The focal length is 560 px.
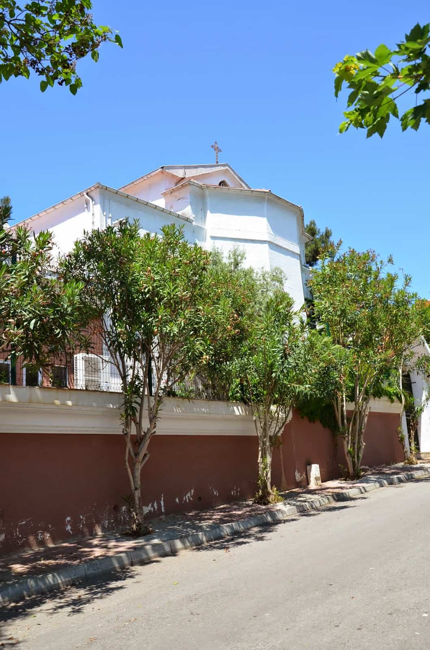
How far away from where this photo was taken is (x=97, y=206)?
1889 cm

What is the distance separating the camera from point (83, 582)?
24.7 ft

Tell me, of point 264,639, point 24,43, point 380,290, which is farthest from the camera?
point 380,290

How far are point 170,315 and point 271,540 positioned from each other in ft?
13.7

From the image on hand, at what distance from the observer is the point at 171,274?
9578 mm

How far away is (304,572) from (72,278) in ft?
18.9

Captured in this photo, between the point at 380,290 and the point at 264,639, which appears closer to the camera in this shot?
the point at 264,639

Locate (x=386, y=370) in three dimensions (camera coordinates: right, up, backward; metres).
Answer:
(5.83, -1.54, -19.11)

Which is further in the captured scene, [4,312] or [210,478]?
[210,478]

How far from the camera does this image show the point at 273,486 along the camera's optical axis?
14672mm

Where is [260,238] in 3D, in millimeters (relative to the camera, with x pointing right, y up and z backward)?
(1929, 3709, -24016)

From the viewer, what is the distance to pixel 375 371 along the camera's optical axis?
59.3 ft

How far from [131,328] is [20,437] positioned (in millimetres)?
2529

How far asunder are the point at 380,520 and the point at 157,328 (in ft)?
18.2

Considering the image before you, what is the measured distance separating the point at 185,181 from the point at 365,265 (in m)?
8.79

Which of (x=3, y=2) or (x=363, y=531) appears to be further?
(x=363, y=531)

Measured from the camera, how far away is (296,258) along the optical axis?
25.8m

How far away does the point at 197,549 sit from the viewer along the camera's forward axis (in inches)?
364

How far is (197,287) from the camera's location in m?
9.91

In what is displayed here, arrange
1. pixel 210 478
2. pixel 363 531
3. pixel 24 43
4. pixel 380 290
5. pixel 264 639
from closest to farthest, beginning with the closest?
pixel 264 639
pixel 24 43
pixel 363 531
pixel 210 478
pixel 380 290

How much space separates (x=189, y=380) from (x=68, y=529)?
3.88 metres

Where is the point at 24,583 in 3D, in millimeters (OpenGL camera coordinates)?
(-2391, -3250, -7047)

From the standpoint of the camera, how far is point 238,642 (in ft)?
15.3
